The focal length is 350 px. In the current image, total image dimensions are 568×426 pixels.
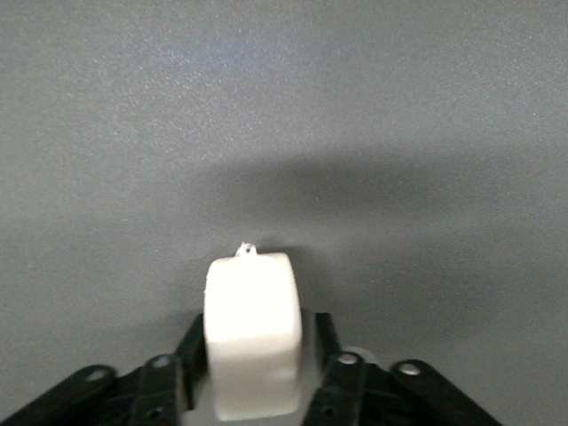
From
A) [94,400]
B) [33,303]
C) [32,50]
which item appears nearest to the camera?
[94,400]

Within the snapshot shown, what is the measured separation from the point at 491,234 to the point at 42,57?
0.216 meters

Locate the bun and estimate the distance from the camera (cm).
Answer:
(253, 341), 11.9 cm

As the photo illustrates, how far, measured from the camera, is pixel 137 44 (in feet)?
0.472

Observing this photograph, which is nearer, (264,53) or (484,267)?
(264,53)

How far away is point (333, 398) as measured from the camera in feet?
0.297

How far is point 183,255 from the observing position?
0.162m

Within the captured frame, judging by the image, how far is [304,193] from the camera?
0.517 feet

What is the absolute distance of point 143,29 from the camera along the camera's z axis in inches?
5.62

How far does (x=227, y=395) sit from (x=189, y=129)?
0.109 m

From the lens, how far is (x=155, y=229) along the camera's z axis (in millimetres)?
159

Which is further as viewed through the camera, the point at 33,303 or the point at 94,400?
the point at 33,303

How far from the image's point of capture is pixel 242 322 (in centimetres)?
12.0

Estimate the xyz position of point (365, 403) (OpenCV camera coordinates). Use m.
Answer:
(0.023, 0.054, 0.098)

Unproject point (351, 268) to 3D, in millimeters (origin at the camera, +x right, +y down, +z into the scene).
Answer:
(31, 25, 165)

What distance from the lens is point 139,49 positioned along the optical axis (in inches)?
5.68

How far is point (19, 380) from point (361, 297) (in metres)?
0.177

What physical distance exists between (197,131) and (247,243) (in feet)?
0.181
